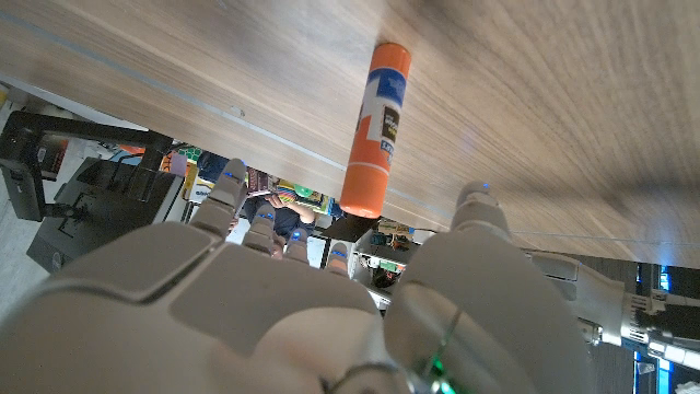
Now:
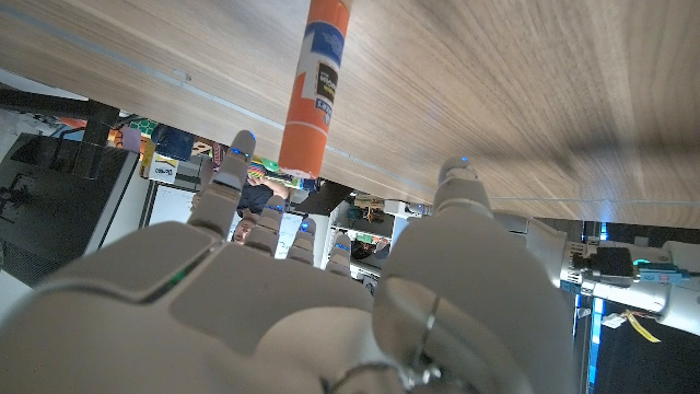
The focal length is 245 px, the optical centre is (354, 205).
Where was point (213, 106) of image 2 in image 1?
[260, 138]
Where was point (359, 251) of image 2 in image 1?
[381, 279]
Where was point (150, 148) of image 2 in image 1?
[193, 172]
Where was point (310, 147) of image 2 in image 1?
[373, 186]
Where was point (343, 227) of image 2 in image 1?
[366, 253]
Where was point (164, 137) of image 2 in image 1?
[208, 163]
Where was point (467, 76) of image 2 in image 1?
[527, 115]
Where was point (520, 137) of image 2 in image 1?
[578, 175]
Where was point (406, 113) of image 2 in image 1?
[453, 148]
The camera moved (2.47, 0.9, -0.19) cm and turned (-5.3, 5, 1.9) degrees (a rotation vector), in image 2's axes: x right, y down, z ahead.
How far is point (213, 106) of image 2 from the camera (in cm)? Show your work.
Same point in image 1: (260, 138)
Lens distortion: small, but non-square pixels can throw off triangulation
Depth ≈ 37.3 cm
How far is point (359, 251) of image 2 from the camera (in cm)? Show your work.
Same point in image 1: (381, 279)
Lens distortion: small
With the camera's turn undone = (381, 279) rotated by (5.3, -5, -1.9) degrees = (361, 254)
Shift in y = 254 − 251 = 3 px, too small to triangulate
Depth ≈ 211.9 cm
